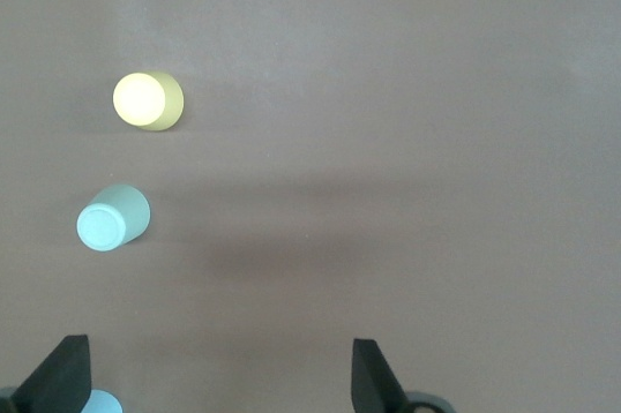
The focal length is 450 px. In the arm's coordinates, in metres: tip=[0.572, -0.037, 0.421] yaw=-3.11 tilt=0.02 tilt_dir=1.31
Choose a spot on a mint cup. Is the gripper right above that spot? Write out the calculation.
Mint cup: at (117, 216)
Spot straight below the gripper: (245, 187)
Error right in the image ≈ -0.143 m
Error up in the image ≈ -0.020 m
Image right, in the arm's axes = (cos(yaw), sin(yaw)) = (cos(-3.11), sin(-3.11)) = (-1.000, -0.032)
Image up, in the arm's axes = (-sin(yaw), cos(yaw)) = (0.032, -1.000)
Move = error right × image right + error up × image up = -0.143 × (-1.000, -0.032) + (-0.020) × (0.032, -1.000) = (0.142, 0.025) m
Goal = tip + move = (0.572, -0.037) + (0.142, 0.025) = (0.714, -0.012) m
Length of the move = √(0.142² + 0.025²) = 0.144 m
Lined up (within 0.02 m)? 0.144 ≥ 0.02, so no
